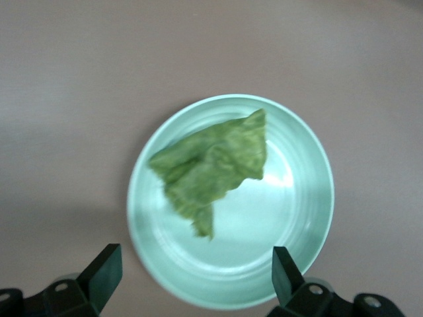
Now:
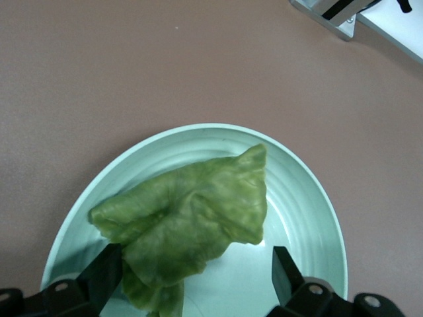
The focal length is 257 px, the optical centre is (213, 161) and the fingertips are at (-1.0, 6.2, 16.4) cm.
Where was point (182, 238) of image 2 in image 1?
[209, 176]
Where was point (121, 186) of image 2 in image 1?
[166, 143]
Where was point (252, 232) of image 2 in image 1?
[255, 171]
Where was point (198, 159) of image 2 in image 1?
[217, 121]
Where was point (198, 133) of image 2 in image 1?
[215, 102]
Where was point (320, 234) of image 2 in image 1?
[315, 172]
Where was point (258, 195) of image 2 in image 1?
[259, 146]
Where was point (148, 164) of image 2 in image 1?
[182, 127]
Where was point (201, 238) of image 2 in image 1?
[221, 176]
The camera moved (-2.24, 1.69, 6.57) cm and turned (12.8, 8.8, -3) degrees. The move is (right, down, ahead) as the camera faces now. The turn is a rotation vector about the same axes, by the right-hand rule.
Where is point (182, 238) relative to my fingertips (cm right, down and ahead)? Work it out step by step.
Match in image 1: (209, 176)
Lens distortion: small, but the shift is too small to rely on once the turn is undone
Depth by eye ≈ 15.3 cm
Right of the camera = (x − centre x) × depth / focal length = (182 − 213) × 15.3 / 257 = -1.8 cm
Down from the camera = (y − centre y) × depth / focal length = (238 − 161) × 15.3 / 257 = 4.6 cm
From the fingertips = (right, down, depth) − fingertips = (-1.8, 4.6, 15.3) − (-1.0, 6.2, 16.4) = (-0.8, -1.6, -1.1) cm
Between the fingers? maybe
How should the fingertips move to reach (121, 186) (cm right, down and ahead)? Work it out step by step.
Match in image 1: (166, 143)
Lens distortion: small, but the shift is too small to rely on once the turn is undone
Depth by eye ≈ 15.4 cm
Right of the camera = (x − centre x) × depth / focal length = (121 − 213) × 15.4 / 257 = -5.5 cm
Down from the camera = (y − centre y) × depth / focal length = (186 − 161) × 15.4 / 257 = 1.5 cm
From the fingertips = (right, down, depth) − fingertips = (-5.5, 1.5, 15.4) − (-1.0, 6.2, 16.4) = (-4.5, -4.7, -1.0) cm
Between the fingers? no
